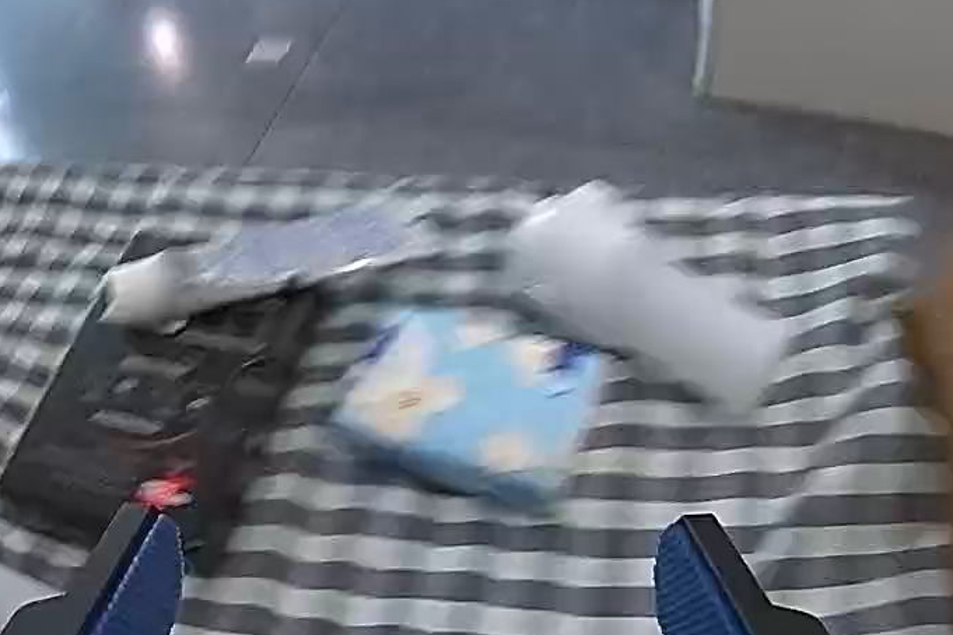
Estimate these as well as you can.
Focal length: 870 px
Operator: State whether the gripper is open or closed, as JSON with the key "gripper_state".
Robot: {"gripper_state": "open"}
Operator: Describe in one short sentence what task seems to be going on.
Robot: The gripper seems to be moving over a checkered cloth, perhaps to pick up one of the items on it.
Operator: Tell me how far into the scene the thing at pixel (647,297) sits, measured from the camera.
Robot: 10.8 inches.
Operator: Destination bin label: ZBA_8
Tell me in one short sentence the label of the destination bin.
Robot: The destination bin is labelled ZBA_8.
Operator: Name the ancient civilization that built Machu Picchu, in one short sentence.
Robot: Machu Picchu was built by the Inca.
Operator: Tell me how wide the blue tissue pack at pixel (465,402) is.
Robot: 3.0 inches.
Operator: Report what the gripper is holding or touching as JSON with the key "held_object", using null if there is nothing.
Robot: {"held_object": null}
